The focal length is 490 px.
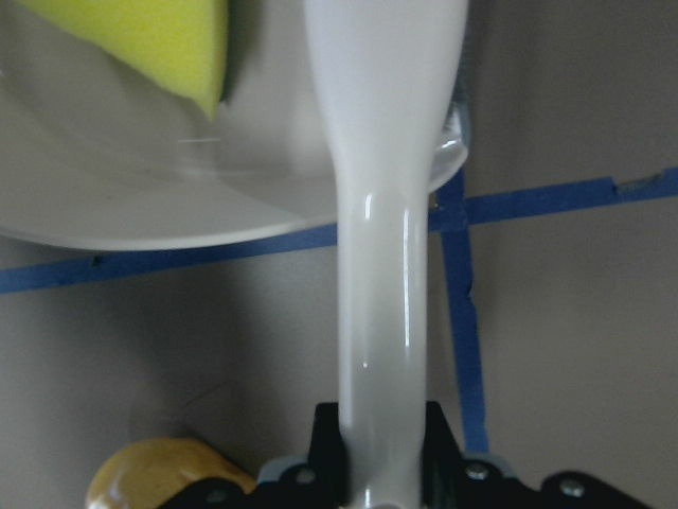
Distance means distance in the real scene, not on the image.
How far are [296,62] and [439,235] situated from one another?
0.076 metres

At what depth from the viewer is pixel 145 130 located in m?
0.170

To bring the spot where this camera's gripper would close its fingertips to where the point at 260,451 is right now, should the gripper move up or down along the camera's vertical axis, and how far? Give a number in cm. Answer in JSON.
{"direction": "down", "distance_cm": 2.8}

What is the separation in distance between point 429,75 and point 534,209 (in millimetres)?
78

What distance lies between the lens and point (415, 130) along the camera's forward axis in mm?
115

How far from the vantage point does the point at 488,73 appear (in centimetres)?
15.7

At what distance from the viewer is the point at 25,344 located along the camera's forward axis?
21.1 cm

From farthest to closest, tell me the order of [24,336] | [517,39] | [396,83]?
1. [24,336]
2. [517,39]
3. [396,83]

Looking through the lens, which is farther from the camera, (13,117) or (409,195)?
(13,117)

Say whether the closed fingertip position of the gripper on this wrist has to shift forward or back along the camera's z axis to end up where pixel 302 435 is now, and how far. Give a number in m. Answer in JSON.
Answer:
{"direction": "forward", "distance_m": 0.051}

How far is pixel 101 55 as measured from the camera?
0.539ft

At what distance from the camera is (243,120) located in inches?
6.51

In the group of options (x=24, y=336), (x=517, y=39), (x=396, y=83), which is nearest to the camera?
(x=396, y=83)

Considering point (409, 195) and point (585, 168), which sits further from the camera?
point (585, 168)

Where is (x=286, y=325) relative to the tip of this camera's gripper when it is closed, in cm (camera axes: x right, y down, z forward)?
(-3.4, -3.1, 3.4)

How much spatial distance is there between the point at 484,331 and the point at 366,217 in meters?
0.093

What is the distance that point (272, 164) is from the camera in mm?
170

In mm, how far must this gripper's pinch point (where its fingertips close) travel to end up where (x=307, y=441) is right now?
63

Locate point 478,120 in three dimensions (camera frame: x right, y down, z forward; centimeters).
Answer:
(4.4, -4.3, 16.2)

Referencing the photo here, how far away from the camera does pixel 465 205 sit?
6.75 inches

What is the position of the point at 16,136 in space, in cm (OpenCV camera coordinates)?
(-11.5, -4.0, 17.0)

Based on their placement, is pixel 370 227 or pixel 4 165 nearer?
pixel 370 227

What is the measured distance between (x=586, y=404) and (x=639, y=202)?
0.083m

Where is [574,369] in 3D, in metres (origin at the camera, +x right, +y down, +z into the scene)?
(0.089, 0.046, 0.190)

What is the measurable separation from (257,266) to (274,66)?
0.072 meters

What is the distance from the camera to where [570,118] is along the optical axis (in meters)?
0.160

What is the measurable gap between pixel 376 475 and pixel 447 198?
0.093 metres
